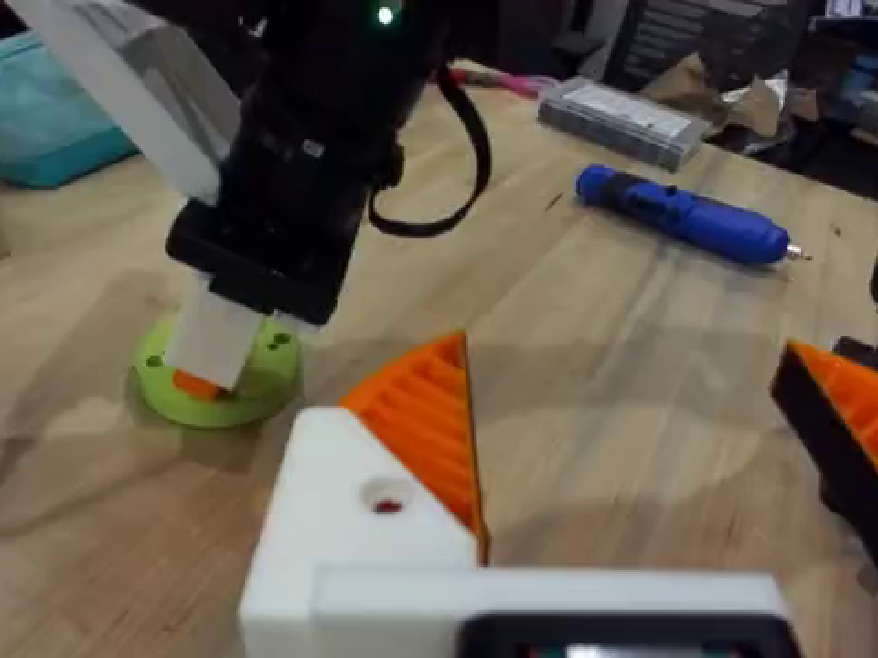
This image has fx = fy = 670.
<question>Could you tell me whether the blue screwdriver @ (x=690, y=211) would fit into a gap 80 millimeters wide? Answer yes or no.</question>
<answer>Yes</answer>
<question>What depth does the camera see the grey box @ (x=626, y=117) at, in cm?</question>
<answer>80.1</answer>
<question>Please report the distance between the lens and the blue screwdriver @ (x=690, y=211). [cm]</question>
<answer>61.7</answer>
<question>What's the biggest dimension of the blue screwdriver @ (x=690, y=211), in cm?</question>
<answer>23.1</answer>
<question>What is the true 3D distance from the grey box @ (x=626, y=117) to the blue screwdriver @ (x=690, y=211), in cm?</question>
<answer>23.5</answer>
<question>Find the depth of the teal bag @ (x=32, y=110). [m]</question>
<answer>0.491</answer>
